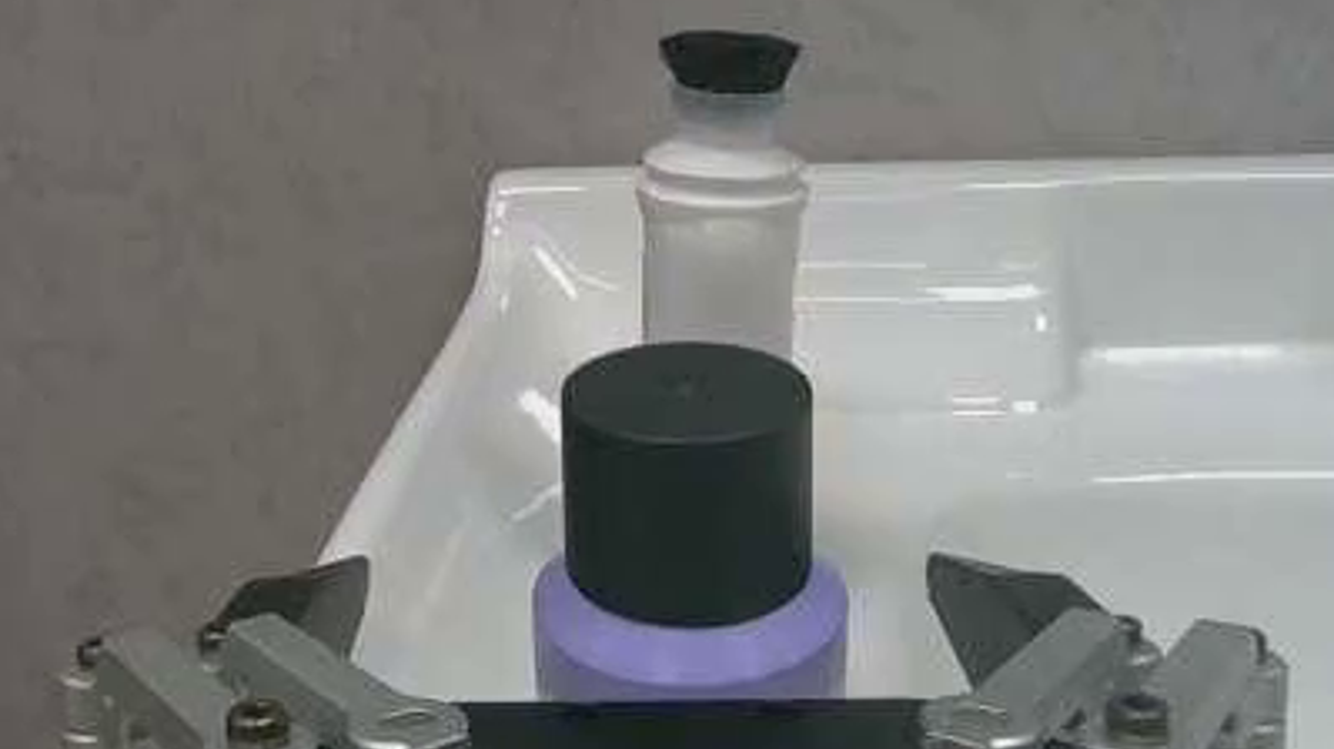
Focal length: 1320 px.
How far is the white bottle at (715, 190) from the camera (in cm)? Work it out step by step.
True size ~ 3.6 cm
Edge pixels: (640, 183), (803, 199)
Size in the image = sqrt((803 - 640)**2 + (199 - 183)**2) = 164 px
Distance from the camera = focal length * true size / size in the image = 1320 * 3.6 / 164 = 29.0 cm
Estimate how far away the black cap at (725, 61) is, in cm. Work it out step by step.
True size ~ 2.8 cm
Edge pixels: (667, 61), (794, 61)
Size in the image = 794 - 667 = 127 px
Distance from the camera = focal length * true size / size in the image = 1320 * 2.8 / 127 = 29.1 cm
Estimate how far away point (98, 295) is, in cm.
56.2
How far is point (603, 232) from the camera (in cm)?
49.4
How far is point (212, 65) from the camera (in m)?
0.52
